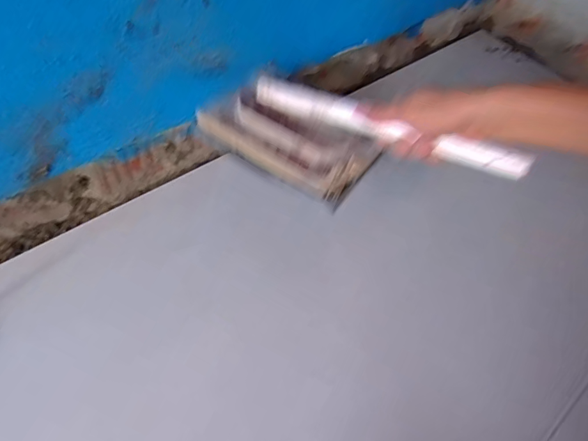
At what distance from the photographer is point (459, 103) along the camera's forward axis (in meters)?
0.424

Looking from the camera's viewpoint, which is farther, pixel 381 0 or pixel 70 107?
pixel 381 0

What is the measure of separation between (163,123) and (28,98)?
20.0 centimetres

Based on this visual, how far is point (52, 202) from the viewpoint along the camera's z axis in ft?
1.952

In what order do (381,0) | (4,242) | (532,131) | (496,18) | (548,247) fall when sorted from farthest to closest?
(381,0) → (496,18) → (548,247) → (4,242) → (532,131)

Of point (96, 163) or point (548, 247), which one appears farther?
point (548, 247)

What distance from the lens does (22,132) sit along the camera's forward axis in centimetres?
47.0

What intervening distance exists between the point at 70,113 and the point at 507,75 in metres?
1.115

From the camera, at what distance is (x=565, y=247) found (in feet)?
2.491

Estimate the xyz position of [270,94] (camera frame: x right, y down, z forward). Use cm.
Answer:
(-3.1, -16.5, 53.9)

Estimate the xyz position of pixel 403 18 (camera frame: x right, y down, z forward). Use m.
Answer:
(0.447, -0.829, 1.724)

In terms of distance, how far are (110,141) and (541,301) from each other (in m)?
0.793

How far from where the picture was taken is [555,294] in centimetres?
77.7

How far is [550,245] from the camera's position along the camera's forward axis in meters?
0.768

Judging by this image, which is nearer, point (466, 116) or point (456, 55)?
point (466, 116)

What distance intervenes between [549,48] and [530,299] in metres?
0.733

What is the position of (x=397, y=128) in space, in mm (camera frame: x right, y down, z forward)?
(114, -102, 465)

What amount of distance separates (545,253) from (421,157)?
0.452 metres

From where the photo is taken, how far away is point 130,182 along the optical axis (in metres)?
0.668

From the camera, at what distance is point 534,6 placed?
1.065m

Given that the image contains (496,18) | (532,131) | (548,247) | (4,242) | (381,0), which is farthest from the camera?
(381,0)

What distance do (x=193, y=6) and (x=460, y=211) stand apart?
0.591 metres

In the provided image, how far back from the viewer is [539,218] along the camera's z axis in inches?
29.99
